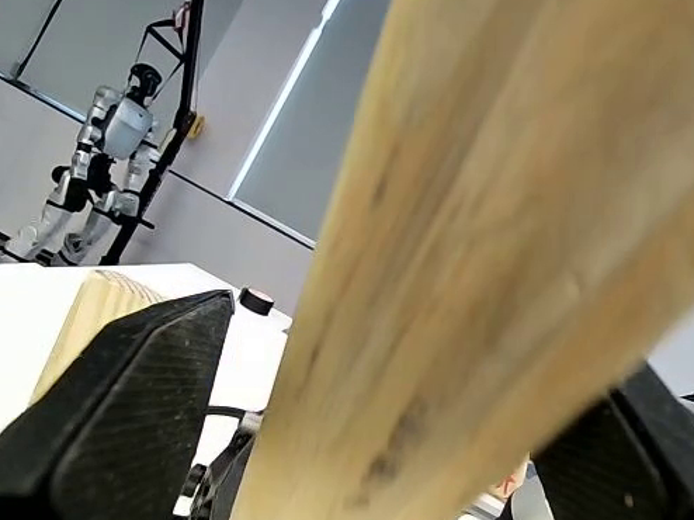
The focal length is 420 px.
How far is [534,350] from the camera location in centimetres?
5.5

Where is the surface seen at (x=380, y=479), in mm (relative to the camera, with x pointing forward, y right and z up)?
(74, 6, -38)

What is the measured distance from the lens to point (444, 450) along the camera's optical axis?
0.067 m

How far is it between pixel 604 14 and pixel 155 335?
2.96 inches

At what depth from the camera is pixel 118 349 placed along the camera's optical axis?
0.219 ft

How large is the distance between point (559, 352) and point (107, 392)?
0.060m

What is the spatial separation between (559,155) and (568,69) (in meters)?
0.010

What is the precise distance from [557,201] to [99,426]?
0.065 meters

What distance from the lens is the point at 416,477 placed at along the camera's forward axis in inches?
2.77

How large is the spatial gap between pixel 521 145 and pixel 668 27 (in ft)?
0.063

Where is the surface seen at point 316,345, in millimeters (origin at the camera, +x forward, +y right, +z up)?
(78, -5, -16)

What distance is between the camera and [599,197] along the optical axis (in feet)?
0.165

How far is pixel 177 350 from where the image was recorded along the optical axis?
75 mm

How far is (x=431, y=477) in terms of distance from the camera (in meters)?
0.069

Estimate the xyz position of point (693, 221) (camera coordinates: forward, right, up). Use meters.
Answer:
(0.051, 0.044, 0.005)

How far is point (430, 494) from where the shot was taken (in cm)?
7.1

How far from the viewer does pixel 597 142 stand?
5.2 cm
